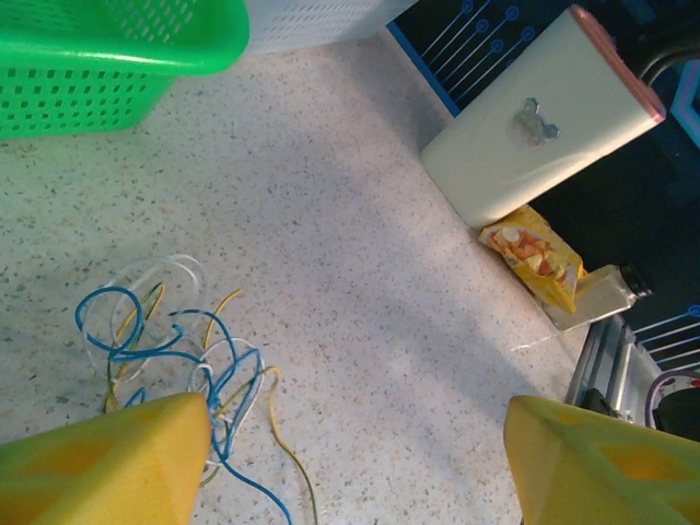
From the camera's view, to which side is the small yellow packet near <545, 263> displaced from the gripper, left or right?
right
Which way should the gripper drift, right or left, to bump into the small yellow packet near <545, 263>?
right
